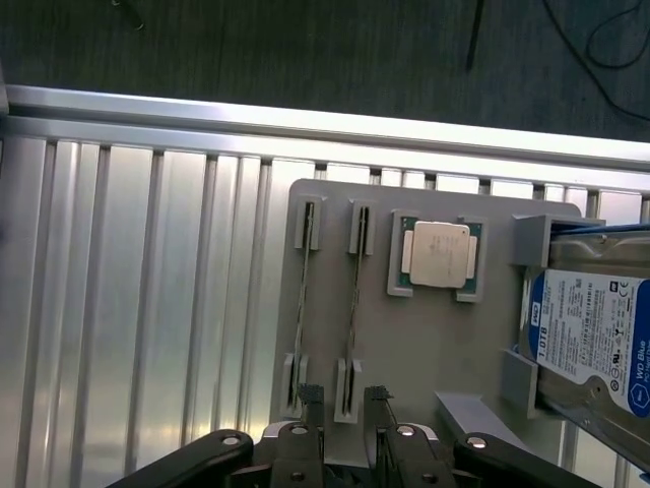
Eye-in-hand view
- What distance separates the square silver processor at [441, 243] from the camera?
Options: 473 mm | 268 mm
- 268 mm
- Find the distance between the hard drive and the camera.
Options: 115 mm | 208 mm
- 208 mm
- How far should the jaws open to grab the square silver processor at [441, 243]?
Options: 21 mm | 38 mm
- 38 mm
